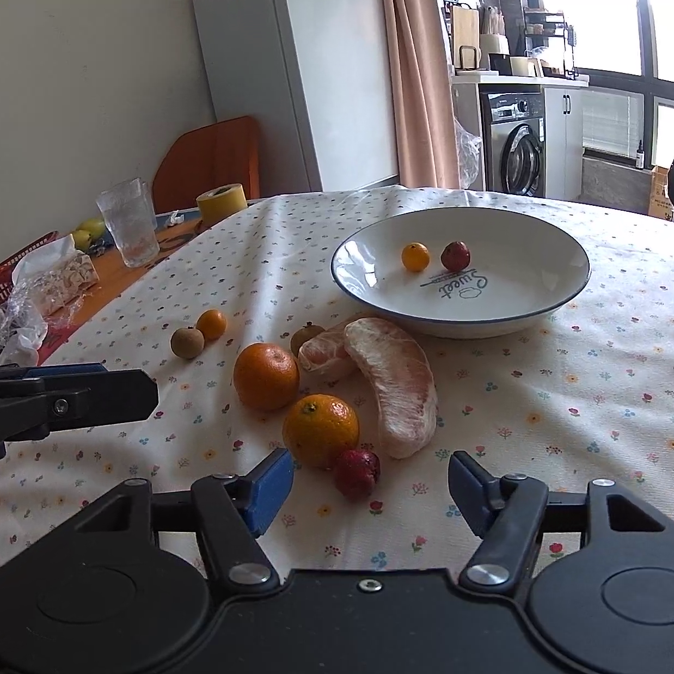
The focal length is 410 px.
* **the small red fruit at pixel x=356, y=472 width (real):** 0.02 meters
* **the small red fruit at pixel x=356, y=472 or the brown fruit at pixel x=188, y=342 farther away:** the brown fruit
* **estimated depth of the flowered cloth:** 0.21 meters
* **estimated depth of the pomelo segment:** 0.22 meters
